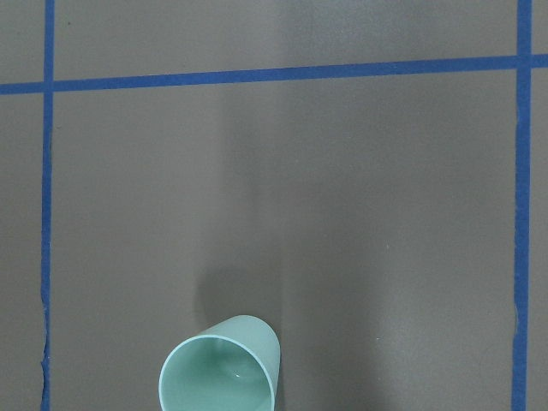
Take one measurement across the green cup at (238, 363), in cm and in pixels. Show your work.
True size ≈ 8.1 cm
Edges: (164, 363), (279, 363)
Size in the image = 279 - 164 = 115 px
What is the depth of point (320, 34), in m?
0.323
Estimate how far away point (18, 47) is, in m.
0.374
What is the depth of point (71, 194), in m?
0.364
